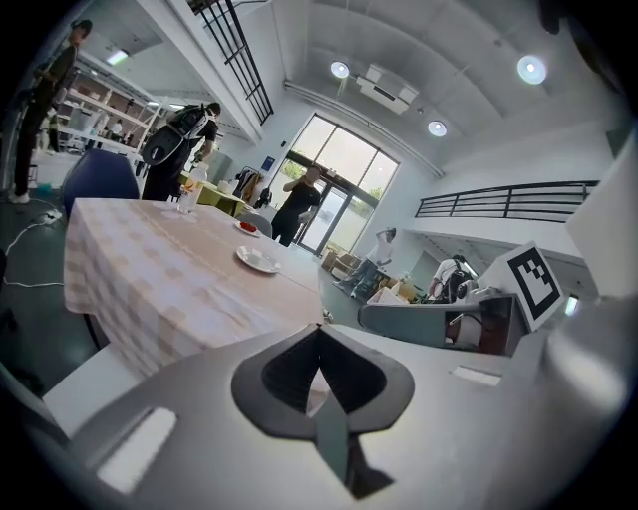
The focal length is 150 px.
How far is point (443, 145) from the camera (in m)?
3.500
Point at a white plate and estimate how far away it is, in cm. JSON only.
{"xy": [253, 257], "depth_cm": 46.0}
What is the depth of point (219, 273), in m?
0.289
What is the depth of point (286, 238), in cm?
203.7
